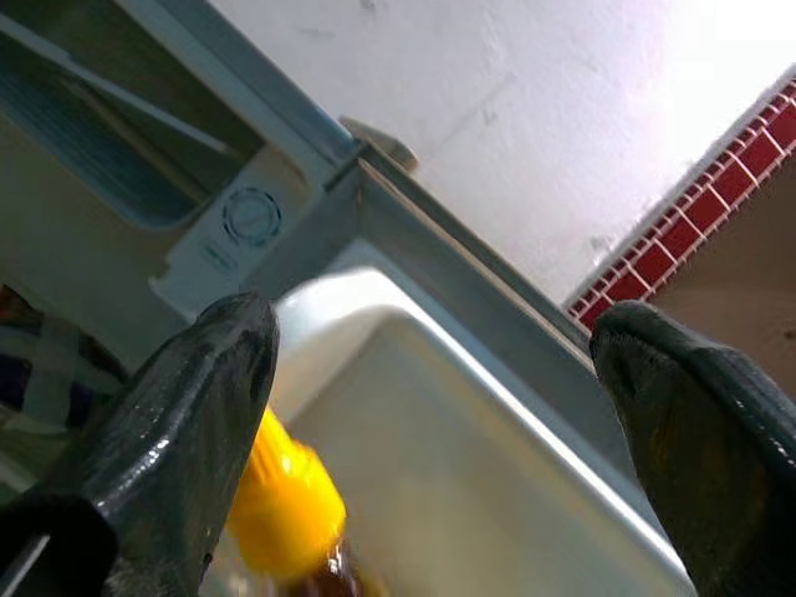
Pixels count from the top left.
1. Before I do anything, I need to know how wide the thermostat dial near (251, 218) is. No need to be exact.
42 mm
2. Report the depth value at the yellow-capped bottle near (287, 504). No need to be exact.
122 mm
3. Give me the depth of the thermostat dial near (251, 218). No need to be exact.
356 mm
